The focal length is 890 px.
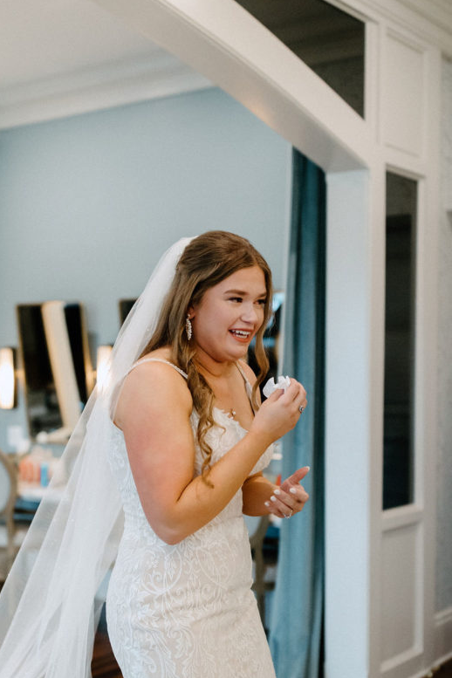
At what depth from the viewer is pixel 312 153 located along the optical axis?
3.61 meters

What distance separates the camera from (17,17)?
474 centimetres

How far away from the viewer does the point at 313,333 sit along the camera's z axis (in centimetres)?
384

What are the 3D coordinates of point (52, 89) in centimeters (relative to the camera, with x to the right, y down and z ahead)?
(-113, -163, 586)

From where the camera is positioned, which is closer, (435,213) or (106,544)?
(106,544)

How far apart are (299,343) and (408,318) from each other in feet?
1.86

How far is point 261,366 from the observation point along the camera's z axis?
2.11 m

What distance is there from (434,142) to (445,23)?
560mm

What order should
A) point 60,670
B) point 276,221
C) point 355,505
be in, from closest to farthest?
point 60,670 < point 355,505 < point 276,221

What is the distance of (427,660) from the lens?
415 cm

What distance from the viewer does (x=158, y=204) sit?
545cm

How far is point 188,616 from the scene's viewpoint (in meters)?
1.79

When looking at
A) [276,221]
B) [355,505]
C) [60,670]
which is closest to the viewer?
[60,670]

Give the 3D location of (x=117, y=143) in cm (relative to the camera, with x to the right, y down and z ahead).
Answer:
(-69, -123, 565)

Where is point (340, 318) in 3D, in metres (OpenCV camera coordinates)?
(0.48, -0.08, 3.77)

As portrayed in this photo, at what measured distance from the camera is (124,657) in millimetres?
1853

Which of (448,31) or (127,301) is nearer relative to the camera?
(448,31)

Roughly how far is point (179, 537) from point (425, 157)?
9.69 ft

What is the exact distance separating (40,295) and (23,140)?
3.55 ft

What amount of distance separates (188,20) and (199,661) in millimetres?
1866

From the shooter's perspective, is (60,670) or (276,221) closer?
(60,670)

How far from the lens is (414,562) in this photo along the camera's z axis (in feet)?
13.5

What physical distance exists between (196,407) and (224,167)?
3.53 m
